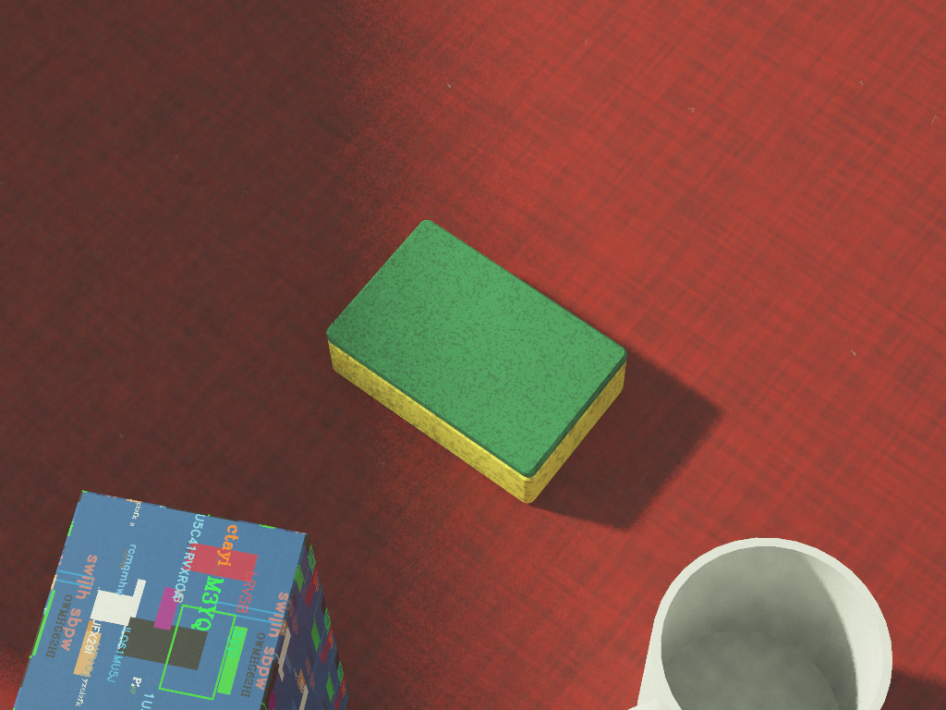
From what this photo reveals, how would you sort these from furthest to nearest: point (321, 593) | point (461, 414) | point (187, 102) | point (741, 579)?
point (187, 102), point (461, 414), point (741, 579), point (321, 593)

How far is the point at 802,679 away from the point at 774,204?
20.1 cm

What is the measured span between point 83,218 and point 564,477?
0.744 feet

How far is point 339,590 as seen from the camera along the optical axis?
756 millimetres

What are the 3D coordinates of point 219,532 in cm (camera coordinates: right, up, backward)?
(-7.4, -5.2, -58.8)

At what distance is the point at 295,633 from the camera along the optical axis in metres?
0.596

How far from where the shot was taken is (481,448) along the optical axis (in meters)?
0.753

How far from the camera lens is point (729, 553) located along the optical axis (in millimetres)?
663

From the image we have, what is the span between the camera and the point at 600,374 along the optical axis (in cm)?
75.7

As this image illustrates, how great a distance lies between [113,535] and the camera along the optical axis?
0.588 metres

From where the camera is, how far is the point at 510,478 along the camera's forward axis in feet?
2.482

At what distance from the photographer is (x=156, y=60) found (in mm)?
861

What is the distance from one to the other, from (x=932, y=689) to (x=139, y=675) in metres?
0.311

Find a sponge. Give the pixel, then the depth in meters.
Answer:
(477, 360), 0.761 meters

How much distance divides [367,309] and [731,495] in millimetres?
156

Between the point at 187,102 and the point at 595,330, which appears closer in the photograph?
the point at 595,330

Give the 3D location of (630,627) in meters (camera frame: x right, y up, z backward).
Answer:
(0.058, -0.101, -0.748)

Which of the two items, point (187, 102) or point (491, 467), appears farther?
point (187, 102)
